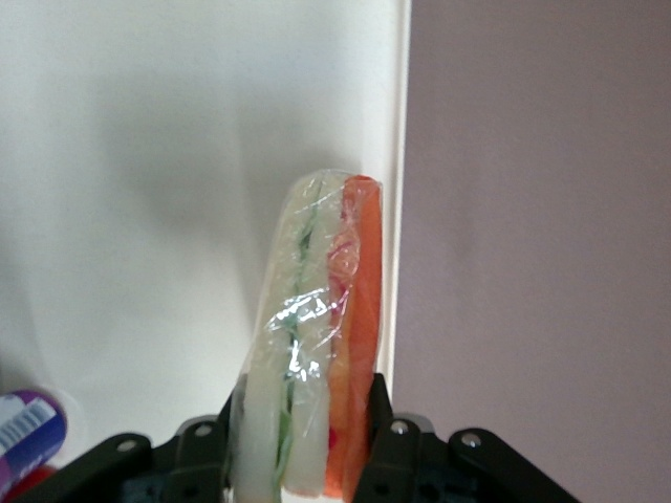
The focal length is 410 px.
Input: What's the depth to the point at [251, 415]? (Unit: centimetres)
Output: 13.7cm
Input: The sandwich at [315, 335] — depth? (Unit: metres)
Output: 0.158m
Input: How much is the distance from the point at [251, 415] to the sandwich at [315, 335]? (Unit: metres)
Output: 0.037m
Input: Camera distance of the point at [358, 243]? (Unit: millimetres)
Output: 185mm
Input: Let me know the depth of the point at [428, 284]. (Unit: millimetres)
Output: 255mm
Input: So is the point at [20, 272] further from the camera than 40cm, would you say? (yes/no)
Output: no
